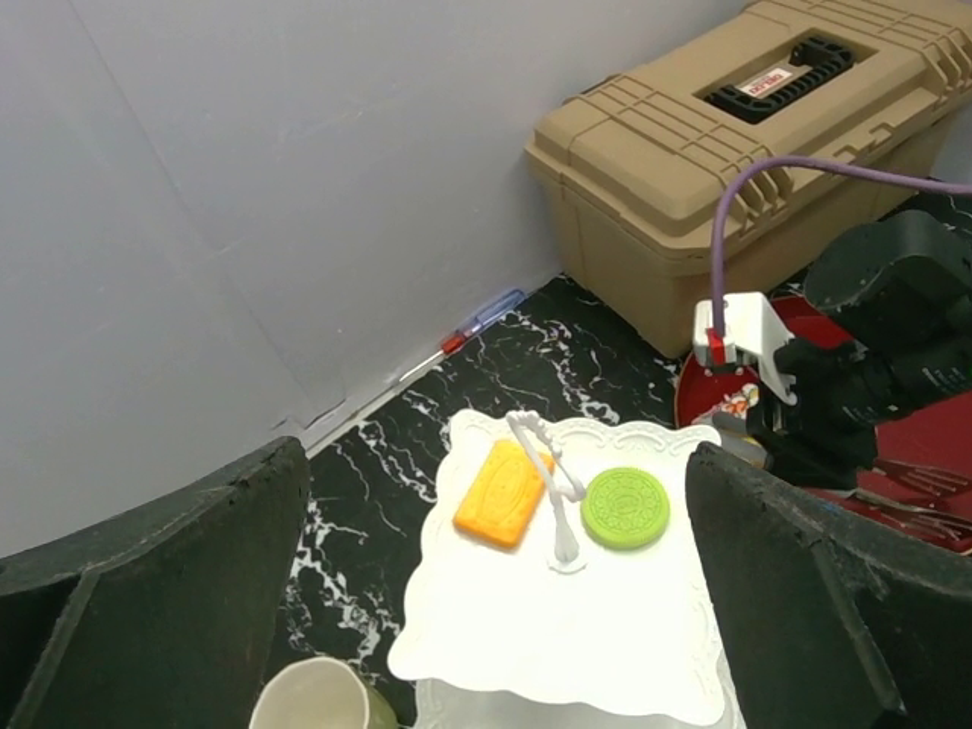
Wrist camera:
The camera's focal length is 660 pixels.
Is the strip of image to the left of the pale yellow-green mug narrower than the strip to its right?
A) yes
B) no
-> A
If paper is unrolled rightward across the image from beyond both, which of the green disc or the pale yellow-green mug vanishes under it first?
A) the green disc
B) the pale yellow-green mug
-> B
In the camera view, which side of the green disc, right or left, faces toward the gripper?
A) left
B) right
-> A
